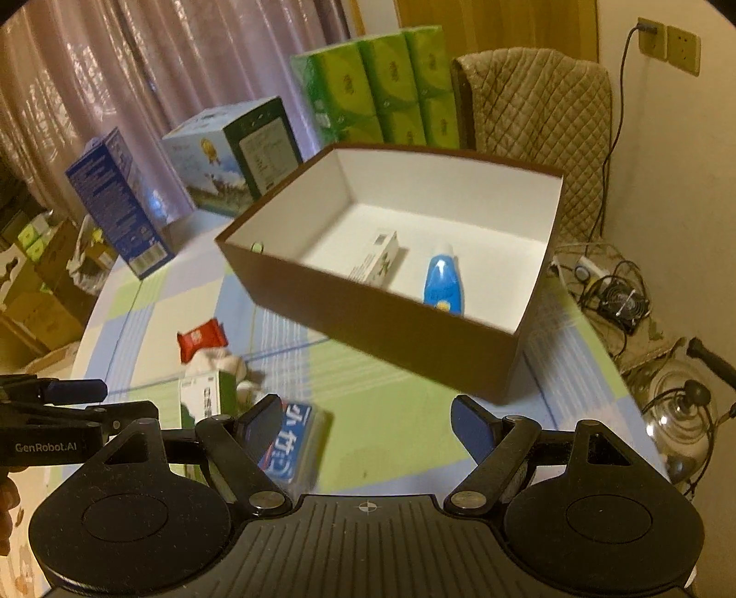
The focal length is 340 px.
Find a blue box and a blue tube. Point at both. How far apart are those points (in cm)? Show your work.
Blue box: at (106, 177), depth ~ 41.5 cm
Blue tube: at (443, 291), depth ~ 37.2 cm
Offset in the image plane ~ 56.3 cm
Depth offset = 41.5 - 37.2 = 4.3 cm
Straight-line distance = sqrt(offset in the image plane**2 + depth offset**2) = sqrt(56.3**2 + 4.3**2) = 56.5 cm
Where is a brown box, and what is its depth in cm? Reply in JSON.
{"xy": [494, 208], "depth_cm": 41.2}
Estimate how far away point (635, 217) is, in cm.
64.4
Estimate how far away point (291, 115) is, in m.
1.239
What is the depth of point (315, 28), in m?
0.954
